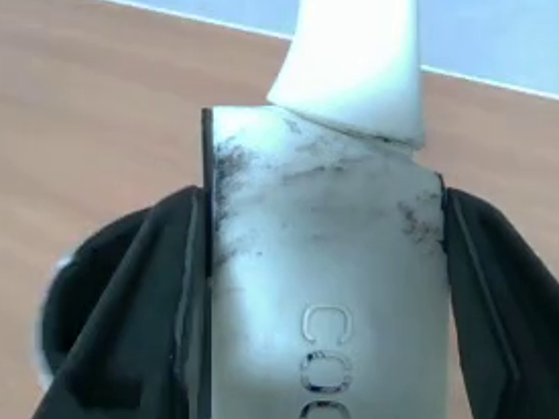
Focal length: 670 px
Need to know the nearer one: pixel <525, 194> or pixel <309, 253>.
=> pixel <309, 253>
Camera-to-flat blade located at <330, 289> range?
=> approx. 135mm
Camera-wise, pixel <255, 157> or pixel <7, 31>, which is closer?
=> pixel <255, 157>
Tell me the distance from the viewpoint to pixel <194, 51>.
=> approx. 866mm
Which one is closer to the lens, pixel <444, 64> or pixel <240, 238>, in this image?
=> pixel <240, 238>
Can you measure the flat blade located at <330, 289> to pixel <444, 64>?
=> approx. 654mm
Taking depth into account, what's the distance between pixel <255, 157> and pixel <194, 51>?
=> approx. 761mm
